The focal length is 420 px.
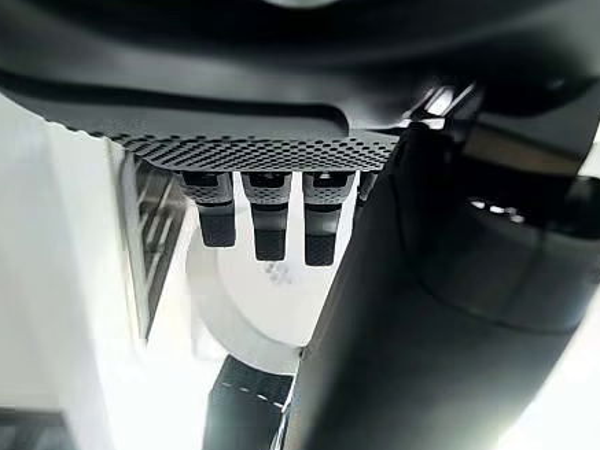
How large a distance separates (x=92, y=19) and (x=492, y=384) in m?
0.073

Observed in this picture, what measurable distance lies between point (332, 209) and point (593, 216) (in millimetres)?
122

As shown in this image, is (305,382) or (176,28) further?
(305,382)

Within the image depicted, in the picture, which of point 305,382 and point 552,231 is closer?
point 552,231

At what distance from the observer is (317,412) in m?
0.073

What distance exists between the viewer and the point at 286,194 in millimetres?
165

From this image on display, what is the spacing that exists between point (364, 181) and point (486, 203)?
103mm

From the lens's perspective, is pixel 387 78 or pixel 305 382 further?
pixel 305 382

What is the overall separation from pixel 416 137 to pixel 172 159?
0.197 ft

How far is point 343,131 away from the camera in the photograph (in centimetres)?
7.1

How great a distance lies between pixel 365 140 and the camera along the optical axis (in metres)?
0.087

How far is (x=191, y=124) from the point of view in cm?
7.1

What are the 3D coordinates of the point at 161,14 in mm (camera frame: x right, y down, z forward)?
(-17, -26, 52)

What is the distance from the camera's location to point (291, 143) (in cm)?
8.4

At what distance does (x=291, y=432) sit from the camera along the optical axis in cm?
8.2

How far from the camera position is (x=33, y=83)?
2.41 inches

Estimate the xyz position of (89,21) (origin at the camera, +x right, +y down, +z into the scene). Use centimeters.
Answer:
(-2.6, -2.5, 5.3)
